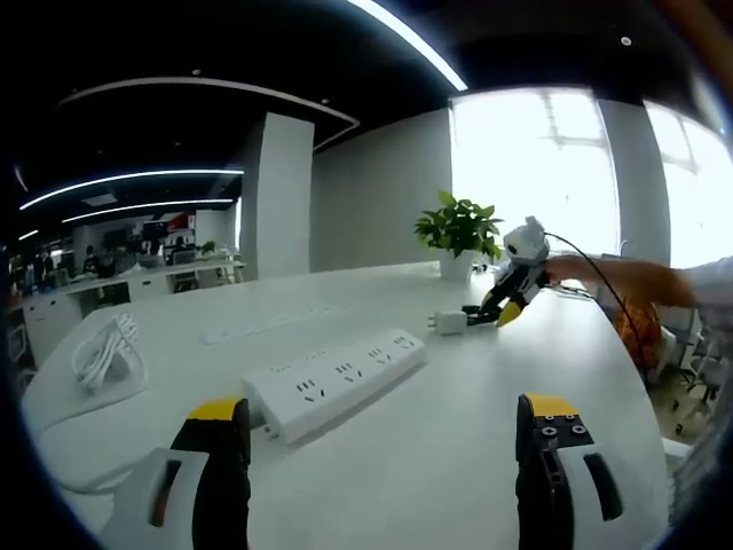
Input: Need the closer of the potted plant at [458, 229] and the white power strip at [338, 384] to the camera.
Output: white power strip
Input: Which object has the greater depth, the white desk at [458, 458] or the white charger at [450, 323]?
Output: white charger
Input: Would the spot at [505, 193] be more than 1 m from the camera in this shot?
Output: Yes.
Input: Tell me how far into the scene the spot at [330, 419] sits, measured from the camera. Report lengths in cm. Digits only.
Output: 17.8
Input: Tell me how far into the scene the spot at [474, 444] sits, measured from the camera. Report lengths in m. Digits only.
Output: 0.149
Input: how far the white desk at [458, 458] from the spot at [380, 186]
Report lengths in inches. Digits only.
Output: 121.1
